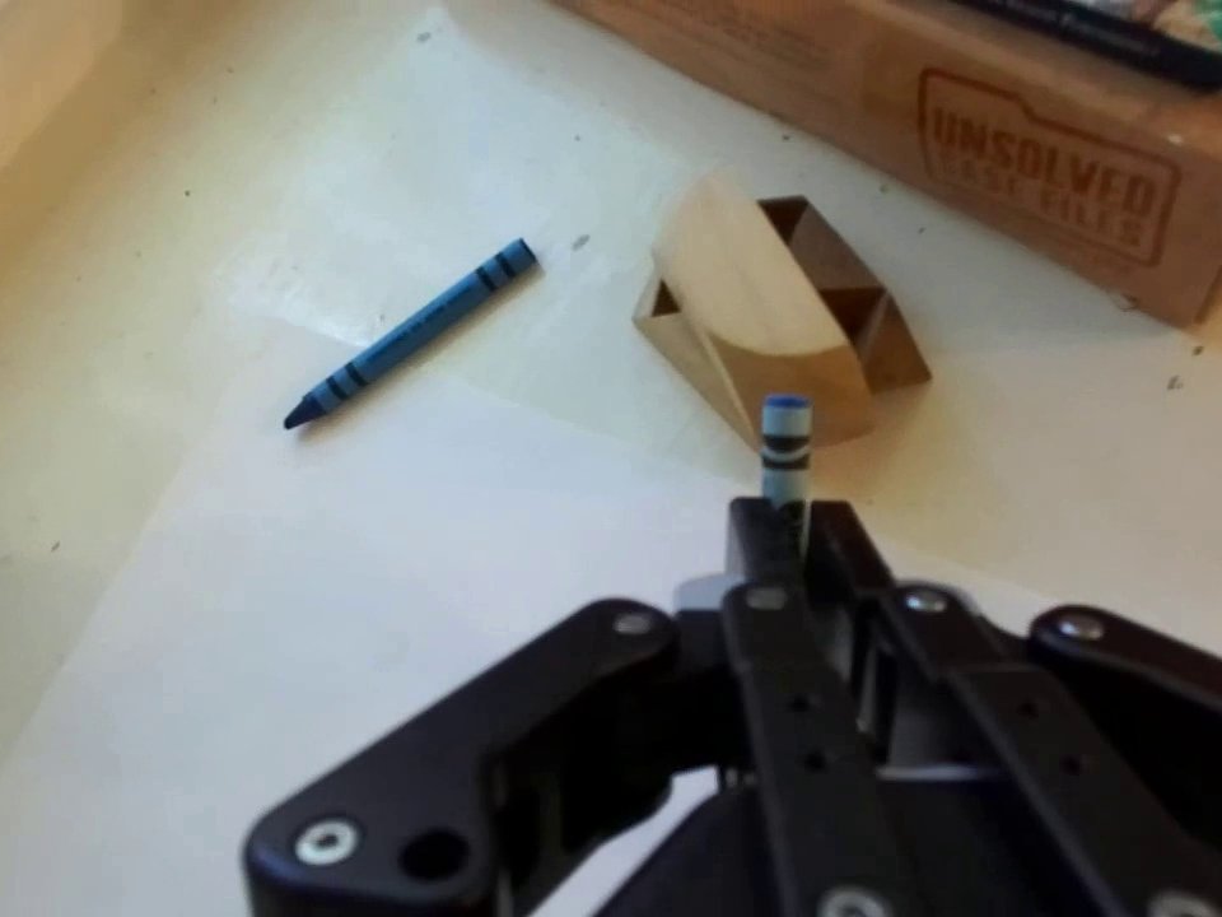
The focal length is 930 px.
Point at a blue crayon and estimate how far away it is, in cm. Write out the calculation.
Position in the image: (512, 263)
Edges: (286, 426), (529, 250)
Apparent span = √((529 - 286)² + (426 - 250)²) = 300 px
True span ≈ 8.5 cm
Distance from the camera = focal length × true span / apparent span = 930 × 8.5 / 300 = 26.4 cm
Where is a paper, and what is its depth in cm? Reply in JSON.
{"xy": [364, 552], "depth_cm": 24.8}
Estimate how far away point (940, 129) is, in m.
0.206
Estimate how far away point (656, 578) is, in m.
0.222
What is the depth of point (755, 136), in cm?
25.9
